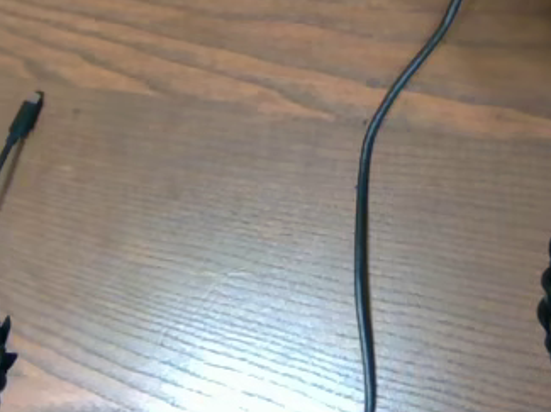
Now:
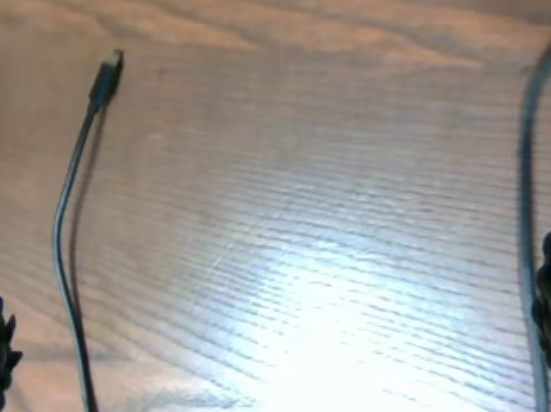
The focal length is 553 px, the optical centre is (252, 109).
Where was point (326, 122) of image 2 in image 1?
[211, 159]
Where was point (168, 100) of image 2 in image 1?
[80, 136]
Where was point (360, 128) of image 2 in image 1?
[237, 164]
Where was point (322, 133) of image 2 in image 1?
[207, 168]
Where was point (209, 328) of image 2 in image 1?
[98, 342]
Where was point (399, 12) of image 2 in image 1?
[273, 72]
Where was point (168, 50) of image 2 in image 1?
[83, 93]
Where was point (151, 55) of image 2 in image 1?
[68, 96]
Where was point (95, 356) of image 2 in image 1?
out of view
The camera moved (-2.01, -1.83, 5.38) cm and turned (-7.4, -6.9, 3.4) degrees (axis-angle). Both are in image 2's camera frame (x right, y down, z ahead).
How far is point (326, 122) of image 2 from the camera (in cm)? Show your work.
Same point in image 1: (211, 159)
Lens distortion: small
Without the rotation = (211, 159) rotated by (7.4, 6.9, -3.4) degrees = (279, 88)
Parallax in x = 279 - 326 = -47 px
Pixels from centre = 279 - 252 = 27 px
Depth = (focal length * move right - pixels from centre * move ahead) / parallax = (553 * (-2.01) - 27 * 5.38) / (-47) = (-1111.53 - 145.26) / (-47) = -1256.79 / (-47) = 26.7 cm
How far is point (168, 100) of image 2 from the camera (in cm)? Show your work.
Same point in image 1: (80, 136)
Lens distortion: small
Without the rotation = (80, 136) rotated by (7.4, 6.9, -3.4) degrees = (150, 73)
Parallax in y = 73 - 100 = -27 px
Pixels from centre = 73 - 109 = -36 px
Depth = (focal length * move down - pixels from centre * move ahead) / parallax = (553 * (-1.83) - (-36) * 5.38) / (-27) = (-1011.99 - (-193.68)) / (-27) = -818.31 / (-27) = 30.3 cm
